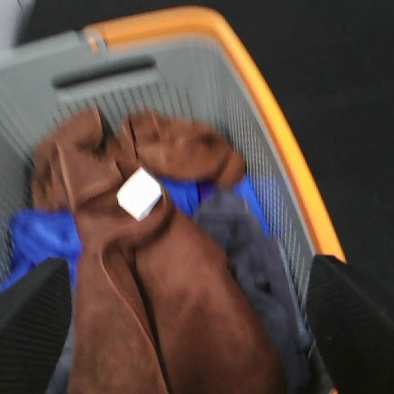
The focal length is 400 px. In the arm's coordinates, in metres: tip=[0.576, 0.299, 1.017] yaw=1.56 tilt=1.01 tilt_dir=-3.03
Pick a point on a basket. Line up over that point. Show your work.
Basket: pixel (272, 123)
Spot straight below the gripper: (230, 390)
Offset right in the picture ≈ 0.043 m
Offset up in the picture ≈ 0.152 m
Picture right, in the arm's axes = (cos(yaw), sin(yaw)) = (cos(1.56), sin(1.56)) = (0.011, 1.000)
Picture up, in the arm's axes = (-sin(yaw), cos(yaw)) = (-1.000, 0.011)
Move = offset right · picture right + offset up · picture up = 0.043 · (0.011, 1.000) + 0.152 · (-1.000, 0.011) = (-0.152, 0.045) m
Goal = tip + move = (0.576, 0.299) + (-0.152, 0.045) = (0.424, 0.344) m
Length of the move = √((-0.152)² + 0.045²) = 0.159 m
Lined up before moving (within 0.02 m)? 0.159 ≥ 0.02, so no
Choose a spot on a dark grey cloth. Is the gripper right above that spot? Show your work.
Dark grey cloth: pixel (242, 237)
Spot straight below the gripper: (230, 390)
Offset right in the picture ≈ 0.015 m
Offset up in the picture ≈ 0.132 m
Picture right, in the arm's axes = (cos(yaw), sin(yaw)) = (cos(1.56), sin(1.56)) = (0.011, 1.000)
Picture up, in the arm's axes = (-sin(yaw), cos(yaw)) = (-1.000, 0.011)
Move = offset right · picture right + offset up · picture up = 0.015 · (0.011, 1.000) + 0.132 · (-1.000, 0.011) = (-0.132, 0.016) m
Goal = tip + move = (0.576, 0.299) + (-0.132, 0.016) = (0.444, 0.315) m
Length of the move = √((-0.132)² + 0.016²) = 0.133 m
Lined up (within 0.02 m)? 0.133 ≥ 0.02, so no
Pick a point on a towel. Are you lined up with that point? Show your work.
Towel: pixel (148, 271)
Spot straight below the gripper: (230, 390)
Offset right in the picture ≈ -0.063 m
Offset up in the picture ≈ 0.090 m
Picture right, in the arm's axes = (cos(yaw), sin(yaw)) = (cos(1.56), sin(1.56)) = (0.011, 1.000)
Picture up, in the arm's axes = (-sin(yaw), cos(yaw)) = (-1.000, 0.011)
Move = offset right · picture right + offset up · picture up = -0.063 · (0.011, 1.000) + 0.090 · (-1.000, 0.011) = (-0.091, -0.062) m
Goal = tip + move = (0.576, 0.299) + (-0.091, -0.062) = (0.485, 0.237) m
Length of the move = √((-0.091)² + (-0.062)²) = 0.110 m
Lined up (within 0.02 m)? 0.110 ≥ 0.02, so no
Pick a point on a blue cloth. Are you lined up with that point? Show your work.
Blue cloth: pixel (37, 235)
Spot straight below the gripper: (230, 390)
Offset right in the picture ≈ -0.174 m
Offset up in the picture ≈ 0.137 m
Picture right, in the arm's axes = (cos(yaw), sin(yaw)) = (cos(1.56), sin(1.56)) = (0.011, 1.000)
Picture up, in the arm's axes = (-sin(yaw), cos(yaw)) = (-1.000, 0.011)
Move = offset right · picture right + offset up · picture up = -0.174 · (0.011, 1.000) + 0.137 · (-1.000, 0.011) = (-0.139, -0.172) m
Goal = tip + move = (0.576, 0.299) + (-0.139, -0.172) = (0.437, 0.127) m
Length of the move = √((-0.139)² + (-0.172)²) = 0.221 m
Lined up (within 0.02 m)? 0.221 ≥ 0.02, so no
